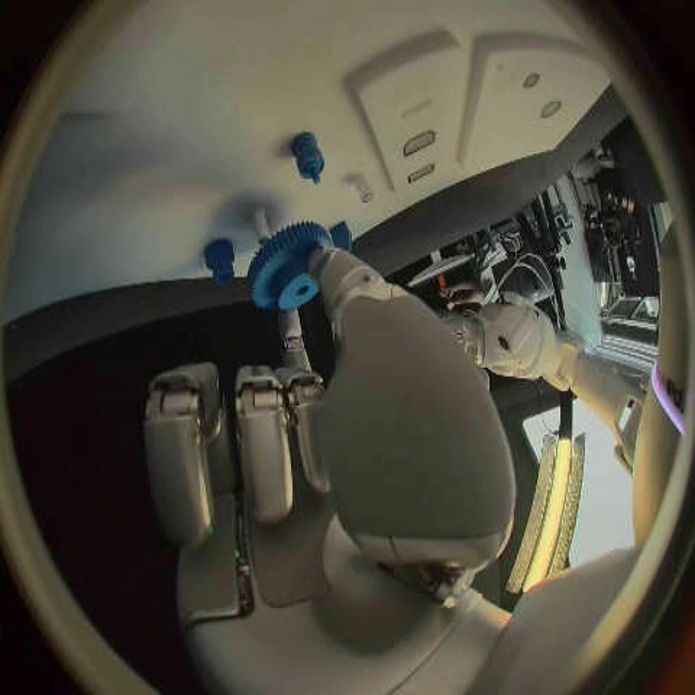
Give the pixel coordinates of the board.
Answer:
(174, 118)

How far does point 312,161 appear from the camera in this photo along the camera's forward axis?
7.5cm

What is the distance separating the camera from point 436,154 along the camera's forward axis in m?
0.104

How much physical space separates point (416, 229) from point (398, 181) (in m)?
0.188

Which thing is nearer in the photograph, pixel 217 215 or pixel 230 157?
pixel 230 157

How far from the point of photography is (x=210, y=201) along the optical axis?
80 millimetres

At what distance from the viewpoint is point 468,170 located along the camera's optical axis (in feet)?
0.457

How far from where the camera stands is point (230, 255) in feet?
0.394

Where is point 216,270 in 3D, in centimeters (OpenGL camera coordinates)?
(-8.8, 4.4, -11.5)

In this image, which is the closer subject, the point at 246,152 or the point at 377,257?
the point at 246,152

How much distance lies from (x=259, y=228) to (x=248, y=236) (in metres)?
0.027

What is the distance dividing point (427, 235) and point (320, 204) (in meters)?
0.299

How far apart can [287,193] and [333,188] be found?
3.6cm

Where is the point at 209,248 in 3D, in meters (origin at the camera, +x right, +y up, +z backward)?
(-0.093, 0.056, -0.110)

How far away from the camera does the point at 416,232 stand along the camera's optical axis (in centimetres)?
30.2

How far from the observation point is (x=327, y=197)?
0.429 feet

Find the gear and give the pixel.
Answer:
(290, 267)

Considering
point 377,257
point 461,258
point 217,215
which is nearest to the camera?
point 217,215

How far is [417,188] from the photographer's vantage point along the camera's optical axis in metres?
0.158
